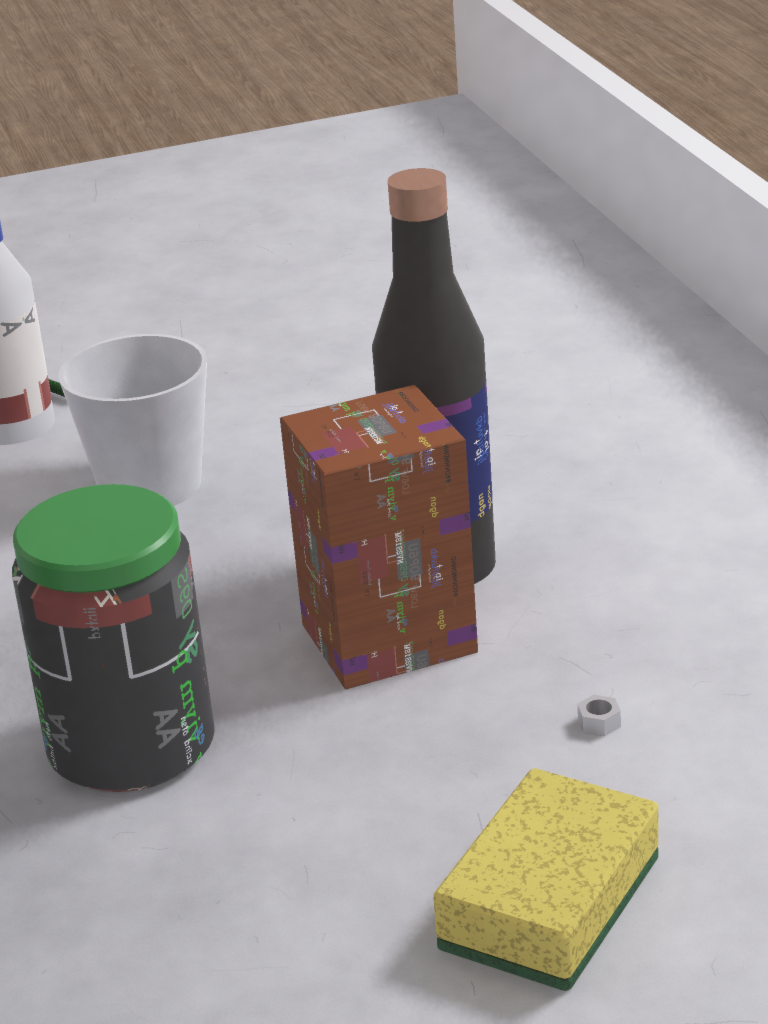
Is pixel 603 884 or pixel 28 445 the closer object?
pixel 603 884

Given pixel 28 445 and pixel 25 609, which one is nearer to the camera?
pixel 25 609

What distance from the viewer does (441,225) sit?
107.0cm

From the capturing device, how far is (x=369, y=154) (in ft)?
5.729

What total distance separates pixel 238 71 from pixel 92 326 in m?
3.057

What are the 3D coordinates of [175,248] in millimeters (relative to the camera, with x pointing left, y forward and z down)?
(160, 1603, -202)

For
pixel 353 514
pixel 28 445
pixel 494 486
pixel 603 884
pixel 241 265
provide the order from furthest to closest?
pixel 241 265, pixel 28 445, pixel 494 486, pixel 353 514, pixel 603 884

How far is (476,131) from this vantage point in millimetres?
1775

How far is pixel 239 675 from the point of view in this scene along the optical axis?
1102 mm

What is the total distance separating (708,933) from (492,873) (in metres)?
0.098

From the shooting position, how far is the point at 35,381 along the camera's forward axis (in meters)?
1.336

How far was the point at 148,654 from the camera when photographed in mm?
982

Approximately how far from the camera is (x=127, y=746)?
3.289 feet

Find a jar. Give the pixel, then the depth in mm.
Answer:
(113, 637), 971 mm

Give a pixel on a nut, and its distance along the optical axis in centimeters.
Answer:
(599, 715), 103.2 centimeters

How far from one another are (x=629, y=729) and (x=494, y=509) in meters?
0.230

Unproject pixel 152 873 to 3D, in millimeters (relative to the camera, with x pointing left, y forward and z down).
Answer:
(107, 969, 167)

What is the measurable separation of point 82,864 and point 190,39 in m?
3.884

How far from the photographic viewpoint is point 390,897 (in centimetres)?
94.2
